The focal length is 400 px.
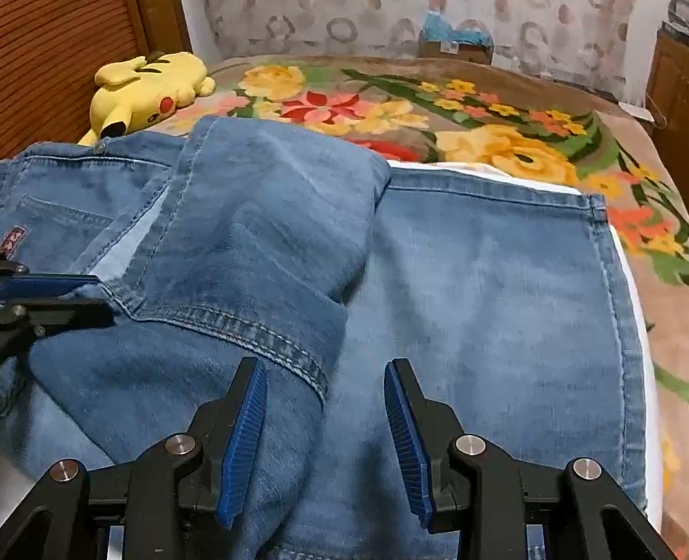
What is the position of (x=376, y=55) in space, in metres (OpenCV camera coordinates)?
(0.161, -1.050, 1.715)

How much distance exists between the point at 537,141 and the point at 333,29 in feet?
4.214

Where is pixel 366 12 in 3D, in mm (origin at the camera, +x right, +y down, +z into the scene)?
(116, -1210, 1570)

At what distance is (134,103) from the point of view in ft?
2.661

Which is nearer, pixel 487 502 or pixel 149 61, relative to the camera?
pixel 487 502

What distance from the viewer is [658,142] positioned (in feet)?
4.346

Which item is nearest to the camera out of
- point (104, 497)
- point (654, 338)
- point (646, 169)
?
point (104, 497)

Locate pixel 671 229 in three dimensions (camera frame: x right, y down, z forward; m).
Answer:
(0.673, -0.099, 0.633)

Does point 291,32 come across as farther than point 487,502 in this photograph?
Yes

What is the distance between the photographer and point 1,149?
0.608 metres

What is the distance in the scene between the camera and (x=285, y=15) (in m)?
1.663

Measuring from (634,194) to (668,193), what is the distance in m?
0.130

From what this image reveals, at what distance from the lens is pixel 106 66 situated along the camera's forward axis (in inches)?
32.80

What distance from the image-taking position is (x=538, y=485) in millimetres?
71

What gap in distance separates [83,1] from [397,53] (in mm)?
1385

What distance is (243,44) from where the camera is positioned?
1833 mm

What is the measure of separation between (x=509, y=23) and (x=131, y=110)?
154.6 cm

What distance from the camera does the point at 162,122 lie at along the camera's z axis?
902 mm

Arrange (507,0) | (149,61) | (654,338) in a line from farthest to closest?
(507,0)
(149,61)
(654,338)

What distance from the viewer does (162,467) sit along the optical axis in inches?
2.67

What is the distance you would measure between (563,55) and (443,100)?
3.167 feet

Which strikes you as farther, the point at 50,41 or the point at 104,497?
the point at 50,41

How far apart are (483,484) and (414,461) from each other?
0.018 meters
